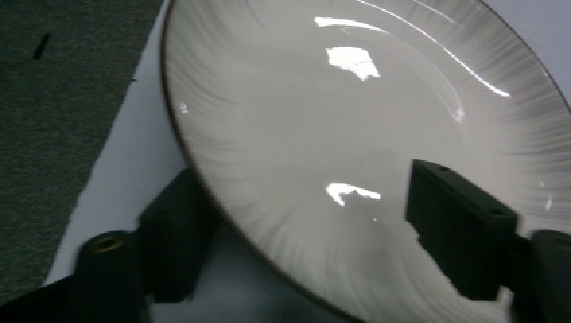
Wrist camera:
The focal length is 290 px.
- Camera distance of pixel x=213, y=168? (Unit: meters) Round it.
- I'd say 0.08 meters.
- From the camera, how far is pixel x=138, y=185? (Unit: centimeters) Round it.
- Around 10 centimeters.
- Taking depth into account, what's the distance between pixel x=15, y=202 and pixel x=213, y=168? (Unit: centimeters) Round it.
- Best guess: 84 centimeters.
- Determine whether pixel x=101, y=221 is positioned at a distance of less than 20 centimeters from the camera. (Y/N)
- Y.
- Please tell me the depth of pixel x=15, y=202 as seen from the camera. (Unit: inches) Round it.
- Around 26 inches.
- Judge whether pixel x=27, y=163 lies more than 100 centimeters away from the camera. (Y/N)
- N.
